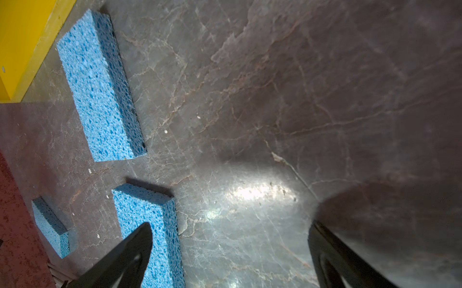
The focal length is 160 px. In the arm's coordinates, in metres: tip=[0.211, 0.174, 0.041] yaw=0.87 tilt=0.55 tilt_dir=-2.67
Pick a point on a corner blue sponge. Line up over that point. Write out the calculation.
Corner blue sponge: pixel (55, 232)
Going straight down, the gripper lands at: (246, 202)
Error right in the picture: about -0.403 m
Error up in the picture: about -0.183 m
Picture right, in the arm's axes = (cos(yaw), sin(yaw)) = (cos(0.87), sin(0.87)) = (0.645, 0.764)
Picture up, in the arm's axes = (-sin(yaw), cos(yaw)) = (-0.764, 0.645)
Move = error right * picture right + error up * picture up = -0.403 * (0.645, 0.764) + (-0.183) * (-0.764, 0.645) = (-0.120, -0.426) m
Goal = tip + move = (0.211, 0.174) + (-0.120, -0.426) = (0.091, -0.252) m
Length of the move = sqrt((-0.120)^2 + (-0.426)^2) = 0.443 m
Already lined up (within 0.02 m)? 0.443 >= 0.02, so no
